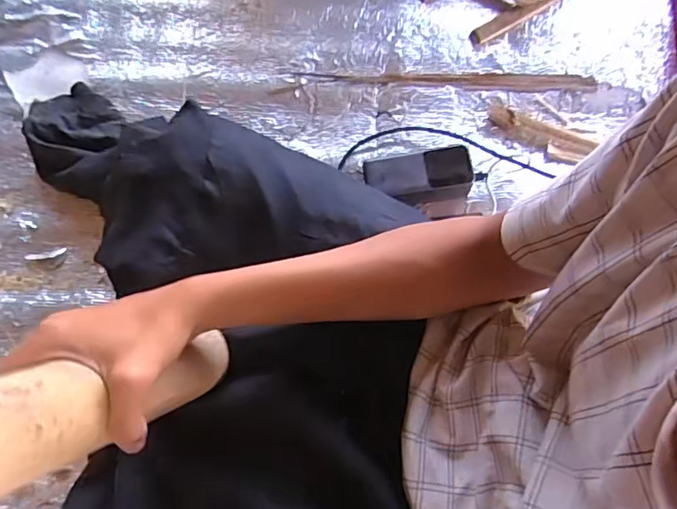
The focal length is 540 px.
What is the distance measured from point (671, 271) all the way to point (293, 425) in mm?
322

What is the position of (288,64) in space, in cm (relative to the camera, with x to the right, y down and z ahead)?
(-6.7, -25.6, 72.6)

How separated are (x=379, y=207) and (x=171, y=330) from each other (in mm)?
256

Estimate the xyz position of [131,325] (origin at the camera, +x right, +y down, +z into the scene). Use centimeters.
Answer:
(-14.4, 4.9, 37.5)

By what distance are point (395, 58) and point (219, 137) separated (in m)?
0.32

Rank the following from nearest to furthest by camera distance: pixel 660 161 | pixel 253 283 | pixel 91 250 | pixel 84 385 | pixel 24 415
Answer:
pixel 660 161 → pixel 24 415 → pixel 84 385 → pixel 253 283 → pixel 91 250

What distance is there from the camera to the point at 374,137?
0.71m

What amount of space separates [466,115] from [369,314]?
0.37 metres

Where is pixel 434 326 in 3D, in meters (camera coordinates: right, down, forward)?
(0.088, 0.066, 0.491)

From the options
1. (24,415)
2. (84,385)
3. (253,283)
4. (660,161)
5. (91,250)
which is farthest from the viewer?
(91,250)

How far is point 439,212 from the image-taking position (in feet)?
2.23

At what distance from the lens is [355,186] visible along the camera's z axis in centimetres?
56.9

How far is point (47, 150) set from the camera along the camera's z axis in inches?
26.33

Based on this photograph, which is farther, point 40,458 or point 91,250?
point 91,250

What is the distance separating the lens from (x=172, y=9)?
0.76 m

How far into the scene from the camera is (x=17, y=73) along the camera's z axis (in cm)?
72.1

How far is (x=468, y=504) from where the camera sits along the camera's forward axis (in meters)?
0.43

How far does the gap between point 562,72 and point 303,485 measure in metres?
0.61

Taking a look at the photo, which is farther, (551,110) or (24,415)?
(551,110)

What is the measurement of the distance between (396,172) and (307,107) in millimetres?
168

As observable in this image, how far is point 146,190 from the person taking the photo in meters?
0.51

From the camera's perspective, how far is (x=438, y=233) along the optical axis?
462mm

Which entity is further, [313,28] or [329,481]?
[313,28]
